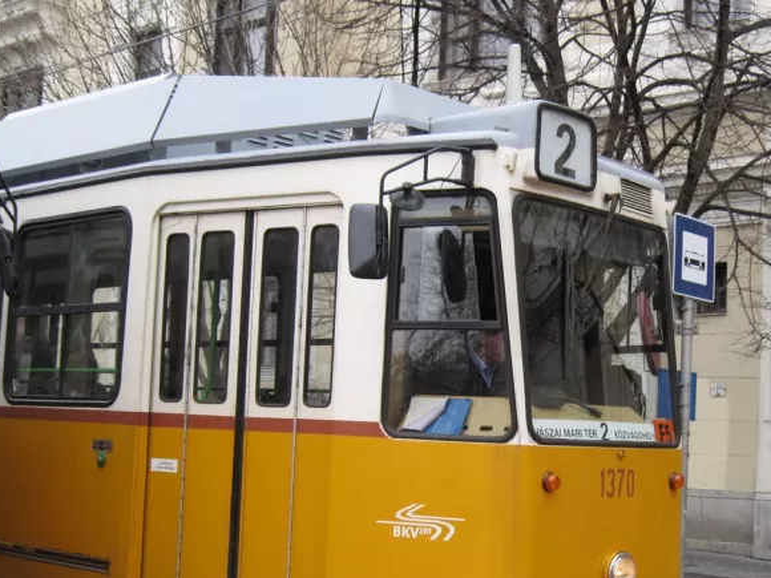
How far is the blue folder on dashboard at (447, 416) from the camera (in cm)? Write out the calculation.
Opposite edges: (468, 398), (438, 436)
True size ≈ 24.8 cm
Size in pixels = √((468 − 438)² + (436 − 398)²) = 48 px
Focal length ≈ 1210 px
Distance from the camera = focal length × true size ÷ size in pixels = 1210 × 24.8 ÷ 48 = 625.2 cm
